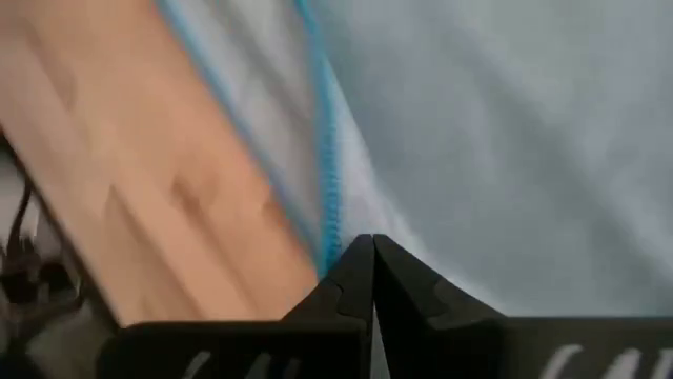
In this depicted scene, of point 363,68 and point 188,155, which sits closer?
point 363,68

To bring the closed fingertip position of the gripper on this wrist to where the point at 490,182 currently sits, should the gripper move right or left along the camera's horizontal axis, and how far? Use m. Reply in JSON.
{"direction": "right", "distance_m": 0.039}

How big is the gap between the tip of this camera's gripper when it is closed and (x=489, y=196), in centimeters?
4.3

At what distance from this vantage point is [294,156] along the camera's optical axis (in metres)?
0.155

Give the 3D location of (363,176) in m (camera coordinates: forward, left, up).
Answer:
(0.139, -0.009, 0.006)

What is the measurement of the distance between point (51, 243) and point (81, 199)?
2.16 inches

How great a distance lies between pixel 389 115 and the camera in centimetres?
12.9

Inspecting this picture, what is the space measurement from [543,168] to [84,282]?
33.4cm

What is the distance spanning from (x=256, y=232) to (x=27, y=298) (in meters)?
0.218

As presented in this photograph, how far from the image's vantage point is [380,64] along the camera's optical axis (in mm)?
129

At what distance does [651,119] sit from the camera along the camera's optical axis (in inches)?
3.55

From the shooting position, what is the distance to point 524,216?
0.109 metres

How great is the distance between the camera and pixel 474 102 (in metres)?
0.113

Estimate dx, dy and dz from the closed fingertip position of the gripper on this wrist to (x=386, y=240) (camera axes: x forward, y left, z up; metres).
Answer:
(-0.010, -0.002, 0.004)

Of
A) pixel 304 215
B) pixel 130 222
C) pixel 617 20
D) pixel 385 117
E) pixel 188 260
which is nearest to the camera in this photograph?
pixel 617 20

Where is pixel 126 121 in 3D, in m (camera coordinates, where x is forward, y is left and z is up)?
(0.227, 0.145, 0.046)

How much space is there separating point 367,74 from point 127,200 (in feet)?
0.656

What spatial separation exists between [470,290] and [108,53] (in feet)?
0.865

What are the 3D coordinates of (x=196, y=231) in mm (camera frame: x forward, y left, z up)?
(201, 86, -24)

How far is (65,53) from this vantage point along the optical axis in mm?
261

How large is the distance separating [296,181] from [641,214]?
0.122 m

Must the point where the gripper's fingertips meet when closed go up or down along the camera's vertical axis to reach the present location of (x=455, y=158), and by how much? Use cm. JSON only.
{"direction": "up", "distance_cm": 3.0}

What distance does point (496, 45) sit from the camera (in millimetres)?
107

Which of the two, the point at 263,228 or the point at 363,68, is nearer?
the point at 363,68

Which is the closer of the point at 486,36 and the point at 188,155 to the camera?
the point at 486,36

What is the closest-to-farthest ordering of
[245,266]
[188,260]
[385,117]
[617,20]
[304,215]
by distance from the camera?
1. [617,20]
2. [385,117]
3. [304,215]
4. [245,266]
5. [188,260]

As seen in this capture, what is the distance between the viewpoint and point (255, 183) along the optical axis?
0.170m
